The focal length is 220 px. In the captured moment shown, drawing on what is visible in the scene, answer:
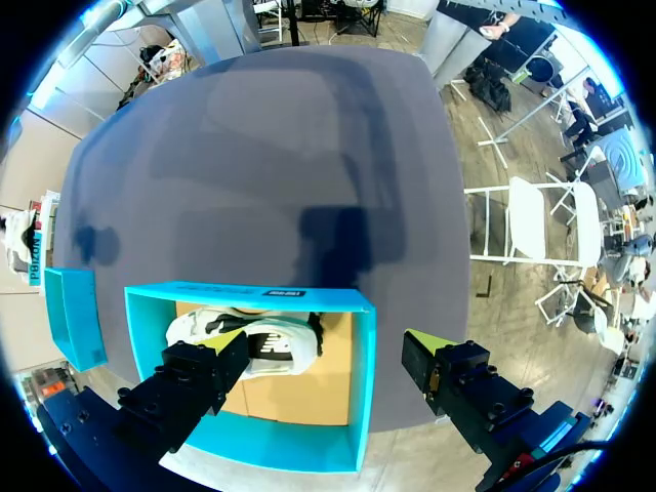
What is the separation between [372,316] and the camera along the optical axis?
22.0 cm

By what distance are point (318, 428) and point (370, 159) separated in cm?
54.4

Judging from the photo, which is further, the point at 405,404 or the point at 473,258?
the point at 473,258

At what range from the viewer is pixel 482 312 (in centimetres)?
112.8

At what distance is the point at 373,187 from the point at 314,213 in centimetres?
11.8

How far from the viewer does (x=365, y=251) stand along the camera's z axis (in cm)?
36.8

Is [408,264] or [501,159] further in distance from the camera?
[501,159]

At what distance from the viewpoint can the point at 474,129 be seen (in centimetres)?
119.9

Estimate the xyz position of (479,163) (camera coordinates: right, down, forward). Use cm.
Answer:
(109.9, -63.0, 118.3)

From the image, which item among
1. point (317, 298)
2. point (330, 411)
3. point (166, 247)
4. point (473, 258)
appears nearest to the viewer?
point (317, 298)

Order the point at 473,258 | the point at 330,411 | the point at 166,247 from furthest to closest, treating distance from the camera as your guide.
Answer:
the point at 473,258 > the point at 166,247 > the point at 330,411

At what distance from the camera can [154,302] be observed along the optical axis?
0.960 ft

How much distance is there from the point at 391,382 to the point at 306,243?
12.32 inches

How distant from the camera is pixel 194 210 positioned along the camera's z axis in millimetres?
375

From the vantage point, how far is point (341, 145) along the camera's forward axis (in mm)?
380

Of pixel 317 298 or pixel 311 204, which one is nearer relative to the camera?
pixel 317 298

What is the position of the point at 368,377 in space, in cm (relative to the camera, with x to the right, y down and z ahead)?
(4.8, 14.6, 21.6)

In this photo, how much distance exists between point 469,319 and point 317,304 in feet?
4.434

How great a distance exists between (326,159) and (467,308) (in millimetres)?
404

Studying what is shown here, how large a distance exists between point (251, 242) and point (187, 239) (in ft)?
0.484

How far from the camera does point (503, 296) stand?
1.133 metres

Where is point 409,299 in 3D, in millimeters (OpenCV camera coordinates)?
(149, 87, 362)

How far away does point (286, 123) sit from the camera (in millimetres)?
385
